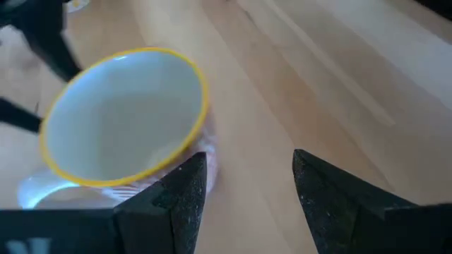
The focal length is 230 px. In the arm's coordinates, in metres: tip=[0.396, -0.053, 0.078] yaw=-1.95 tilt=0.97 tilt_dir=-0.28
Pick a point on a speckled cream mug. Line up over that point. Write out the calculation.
Speckled cream mug: pixel (143, 95)
Spot straight below the gripper: (255, 213)
Error right in the image ≈ -0.067 m
Error up in the image ≈ 0.056 m
Image right, in the arm's axes = (cos(yaw), sin(yaw)) = (cos(-1.95), sin(-1.95)) = (-0.370, -0.929)
Image up, in the arm's axes = (-sin(yaw), cos(yaw)) = (0.929, -0.370)
Move = error right × image right + error up × image up = -0.067 × (-0.370, -0.929) + 0.056 × (0.929, -0.370) = (0.077, 0.042) m
Goal = tip + move = (0.396, -0.053) + (0.077, 0.042) = (0.473, -0.011) m
Length of the move = √(0.077² + 0.042²) = 0.088 m
Lined up already (within 0.02 m)? 0.088 ≥ 0.02, so no
